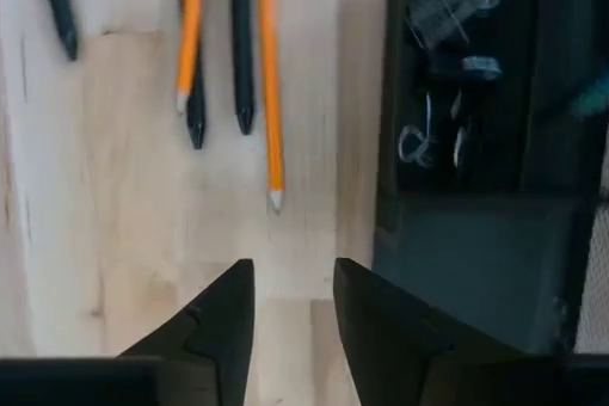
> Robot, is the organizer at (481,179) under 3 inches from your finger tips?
No
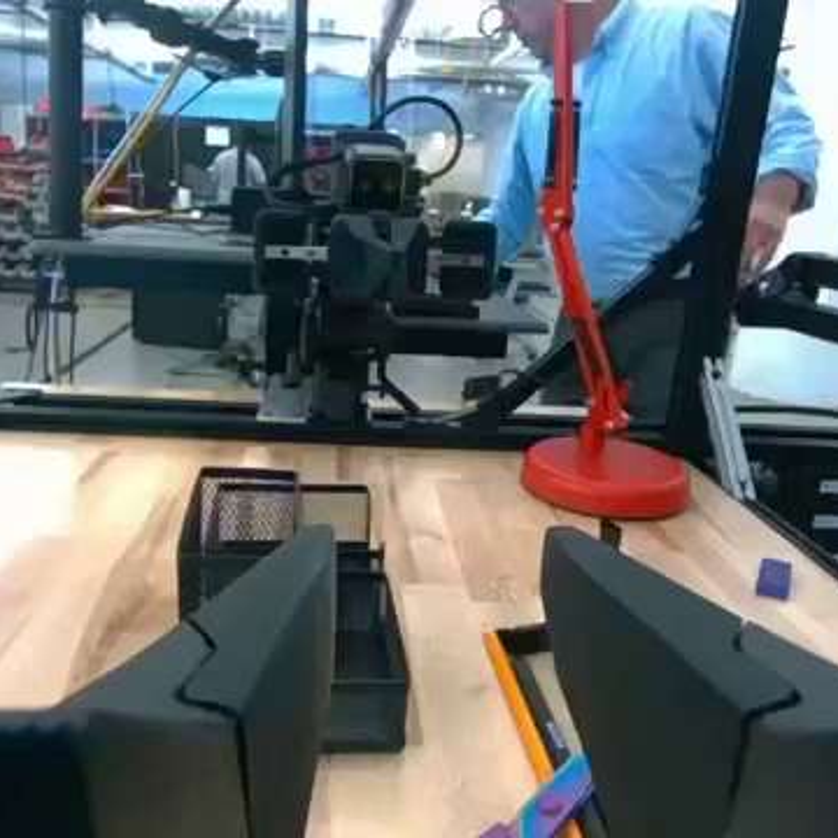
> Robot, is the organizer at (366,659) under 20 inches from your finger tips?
Yes
